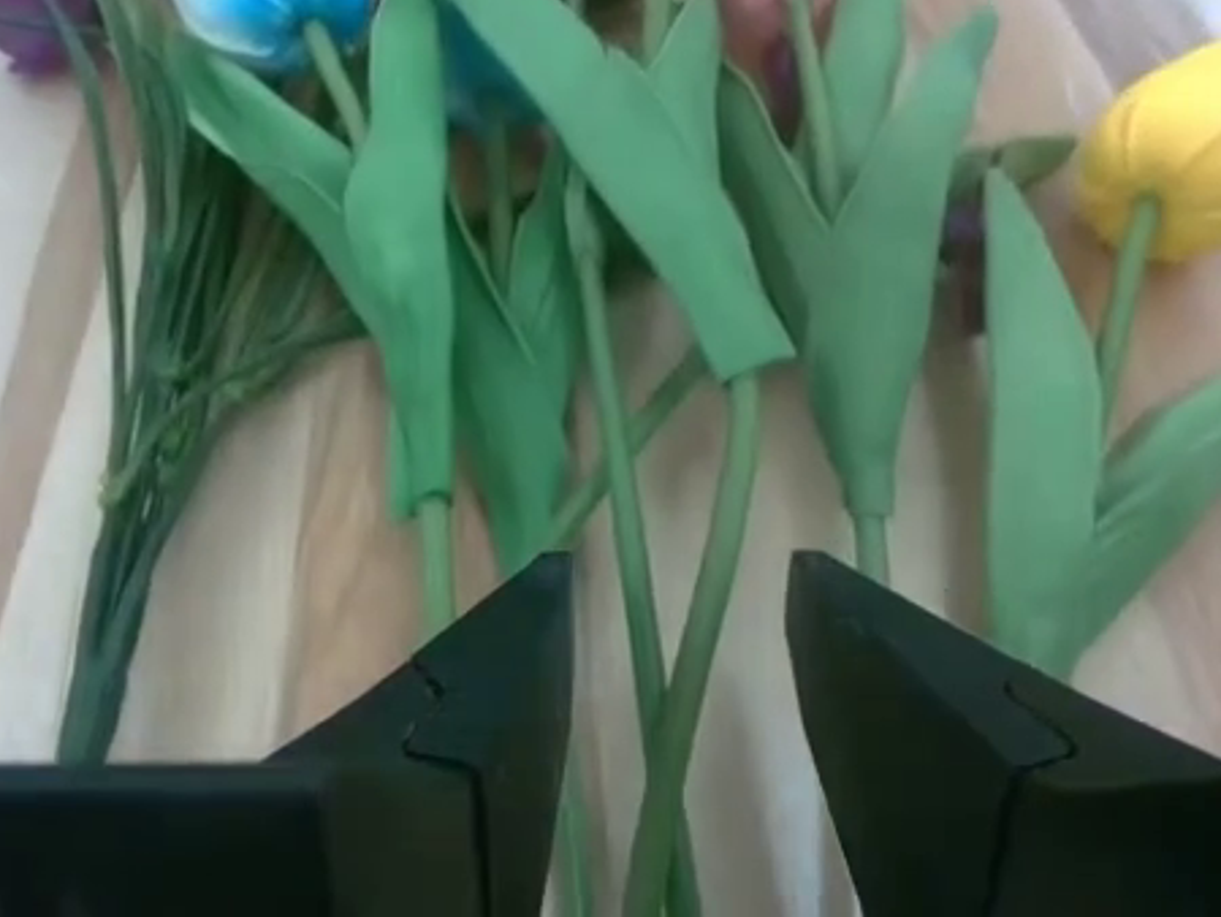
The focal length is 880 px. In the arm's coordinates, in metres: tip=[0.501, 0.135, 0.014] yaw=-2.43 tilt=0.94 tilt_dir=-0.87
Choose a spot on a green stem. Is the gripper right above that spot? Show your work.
Green stem: at (804, 47)
Where the gripper would land: (672, 626)
Error right in the picture ≈ 0.029 m
Error up in the picture ≈ 0.111 m
Picture right, in the arm's axes = (cos(yaw), sin(yaw)) = (cos(-2.43), sin(-2.43)) = (-0.757, -0.653)
Picture up, in the arm's axes = (-sin(yaw), cos(yaw)) = (0.653, -0.757)
Move = error right × picture right + error up × picture up = 0.029 × (-0.757, -0.653) + 0.111 × (0.653, -0.757) = (0.051, -0.103) m
Target = tip + move = (0.501, 0.135) + (0.051, -0.103) = (0.552, 0.032) m
Distance to move = √(0.051² + (-0.103)²) = 0.115 m
Lined up (within 0.02 m)? 0.115 ≥ 0.02, so no
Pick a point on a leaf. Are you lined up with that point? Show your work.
Leaf: at (1045, 397)
Where the gripper would land: (672, 626)
Error right in the picture ≈ 0.060 m
Error up in the picture ≈ 0.036 m
Picture right, in the arm's axes = (cos(yaw), sin(yaw)) = (cos(-2.43), sin(-2.43)) = (-0.757, -0.653)
Picture up, in the arm's axes = (-sin(yaw), cos(yaw)) = (0.653, -0.757)
Move = error right × picture right + error up × picture up = 0.060 × (-0.757, -0.653) + 0.036 × (0.653, -0.757) = (-0.022, -0.066) m
Target = tip + move = (0.501, 0.135) + (-0.022, -0.066) = (0.479, 0.069) m
Distance to move = √((-0.022)² + (-0.066)²) = 0.070 m
Lined up (within 0.02 m)? 0.070 ≥ 0.02, so no
